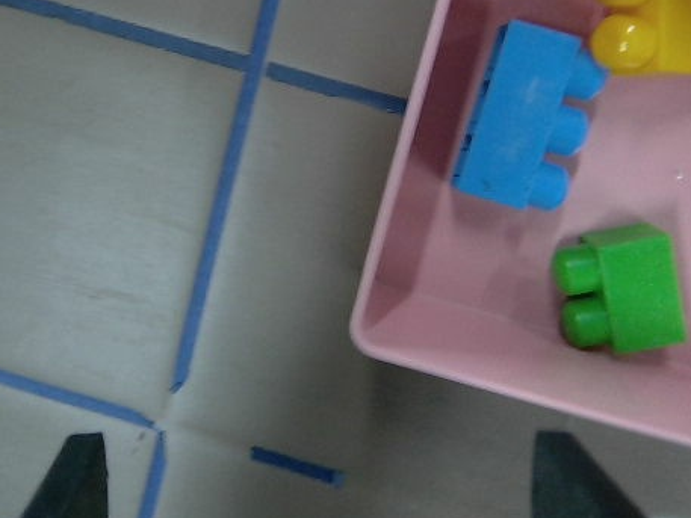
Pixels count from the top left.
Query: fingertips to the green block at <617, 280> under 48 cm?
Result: Yes.
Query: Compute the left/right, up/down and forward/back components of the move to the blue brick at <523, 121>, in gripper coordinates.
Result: 12.0 cm right; 7.0 cm up; 22.2 cm forward.
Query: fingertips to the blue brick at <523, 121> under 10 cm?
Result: No.
